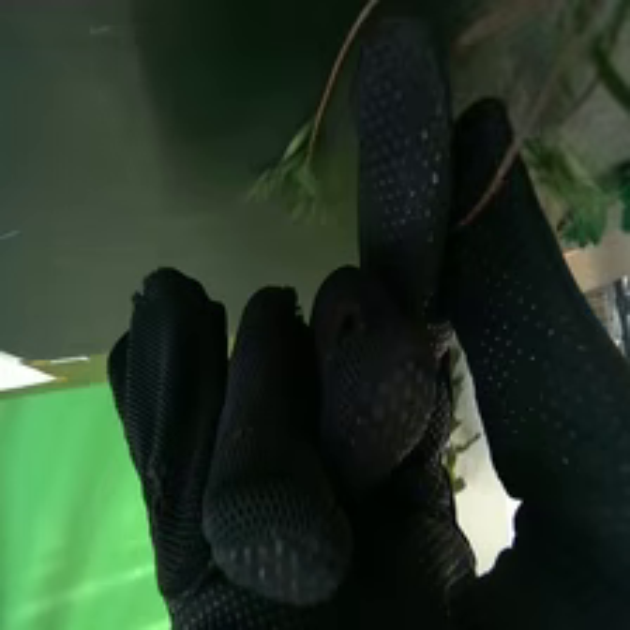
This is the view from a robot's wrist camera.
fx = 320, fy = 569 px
The point at (66, 563) is how far from the camera?
[a] 99.1 centimeters
[b] 51.4 centimeters
[a] 99.1 centimeters
The point at (71, 516) closer than 50 centimeters to the lens?
[a] No
[b] Yes
[a] No
Based on this photo, what's the distance between the point at (26, 566) and the point at (35, 592)?
[a] 5.0 centimeters
[b] 2.9 centimeters
[a] 5.0 centimeters
Please tell me the depth of the point at (35, 592) as seen from the camera.
[a] 95.8 centimeters
[b] 176.0 centimeters
[a] 95.8 centimeters
Tell me the distance between the camera and the point at (74, 583).
[a] 214.3 centimeters
[b] 463.6 centimeters
[c] 1002.8 centimeters
[d] 99.1 centimeters
[d] 99.1 centimeters
From where this photo was taken, how far away is the point at (37, 493)?
[a] 99.3 centimeters
[b] 52.7 centimeters
[a] 99.3 centimeters
